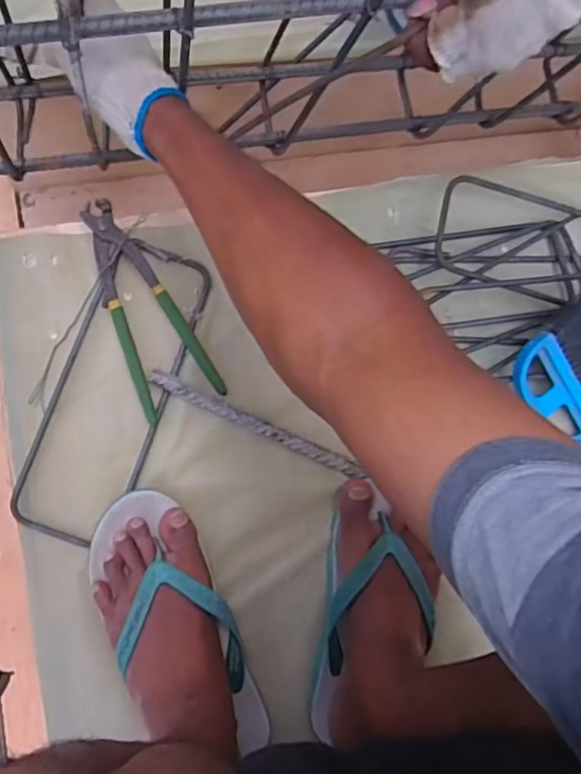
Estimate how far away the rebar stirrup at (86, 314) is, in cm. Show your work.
Edge pixels: (166, 251), (59, 540)
True size parallel to the image plane ≈ 29.8 cm
Size in pixels = sqrt((166 - 59)^2 + (540 - 251)^2) = 308 px
Focal length ≈ 590 px
Distance = focal length * true size / size in pixels = 590 * 29.8 / 308 = 57.1 cm
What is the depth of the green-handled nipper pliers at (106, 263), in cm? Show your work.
Edge pixels: (88, 205), (225, 394)
True size parallel to the image plane ≈ 22.5 cm
Size in pixels = sqrt((225 - 88)^2 + (394 - 205)^2) = 233 px
Distance = focal length * true size / size in pixels = 590 * 22.5 / 233 = 57.0 cm
